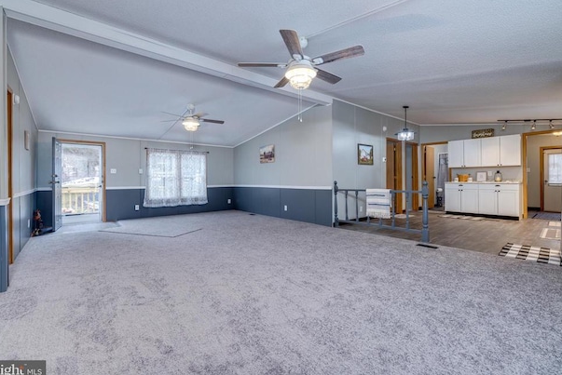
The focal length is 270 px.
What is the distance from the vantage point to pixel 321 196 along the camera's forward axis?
6099mm

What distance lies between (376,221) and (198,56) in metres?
5.06

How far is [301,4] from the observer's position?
254cm

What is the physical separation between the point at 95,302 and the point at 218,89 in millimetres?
3977

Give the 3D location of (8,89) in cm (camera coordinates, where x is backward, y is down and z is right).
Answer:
(-334, -120, -335)

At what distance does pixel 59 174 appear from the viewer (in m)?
5.95

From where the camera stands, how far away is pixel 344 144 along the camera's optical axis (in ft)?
20.0

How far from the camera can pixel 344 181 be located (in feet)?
20.0

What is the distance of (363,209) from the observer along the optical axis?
255 inches

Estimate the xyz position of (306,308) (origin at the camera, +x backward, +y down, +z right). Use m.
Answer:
(-2.26, 0.99, 0.21)

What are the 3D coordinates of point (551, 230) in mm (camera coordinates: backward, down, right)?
(-5448, 843, 5330)

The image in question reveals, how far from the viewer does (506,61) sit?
138 inches

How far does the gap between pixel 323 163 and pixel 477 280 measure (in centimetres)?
365

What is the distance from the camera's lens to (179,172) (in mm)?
8057

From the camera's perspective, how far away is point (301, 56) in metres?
2.88

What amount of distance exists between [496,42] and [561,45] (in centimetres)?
69

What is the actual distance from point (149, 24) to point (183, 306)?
2927 mm

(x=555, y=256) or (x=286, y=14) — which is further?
(x=555, y=256)

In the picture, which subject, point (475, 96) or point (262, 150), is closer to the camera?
point (475, 96)

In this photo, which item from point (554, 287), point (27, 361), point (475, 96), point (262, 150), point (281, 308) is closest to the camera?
point (27, 361)

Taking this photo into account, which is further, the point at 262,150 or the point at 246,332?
the point at 262,150

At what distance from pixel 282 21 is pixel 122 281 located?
3185 mm

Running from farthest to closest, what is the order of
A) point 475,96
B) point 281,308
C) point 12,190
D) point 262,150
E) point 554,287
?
point 262,150, point 475,96, point 12,190, point 554,287, point 281,308
